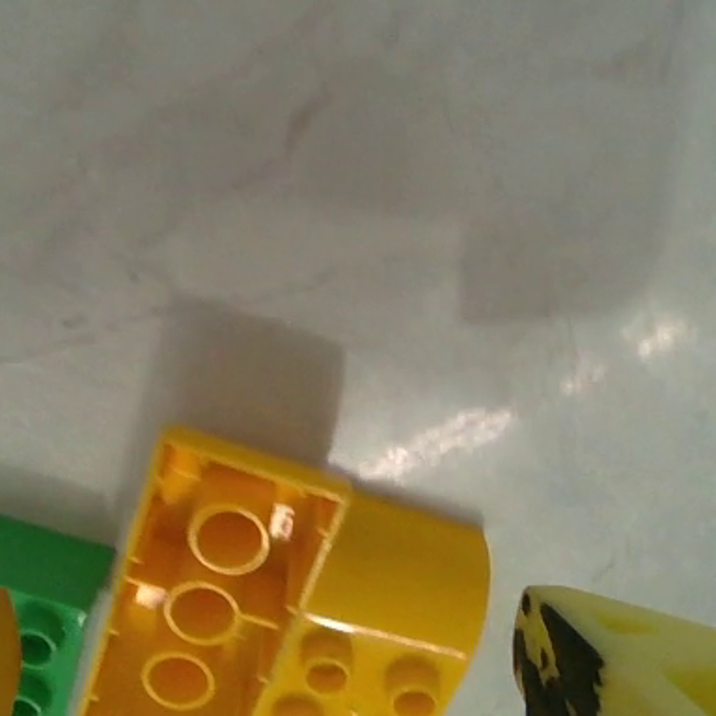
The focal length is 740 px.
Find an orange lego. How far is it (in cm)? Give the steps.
Position in the image: (234, 524)
Edge pixels: (121, 571), (288, 625)
Span in pixels = √((288 − 121)² + (625 − 571)²) = 176 px
Physical span ≈ 3.0 cm
Distance from the camera = focal length × physical span ÷ span in pixels = 740 × 3.0 ÷ 176 = 12.6 cm
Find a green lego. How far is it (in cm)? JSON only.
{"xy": [51, 571], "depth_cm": 13.9}
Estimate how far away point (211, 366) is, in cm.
13.4
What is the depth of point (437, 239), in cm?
12.2
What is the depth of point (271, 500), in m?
0.123
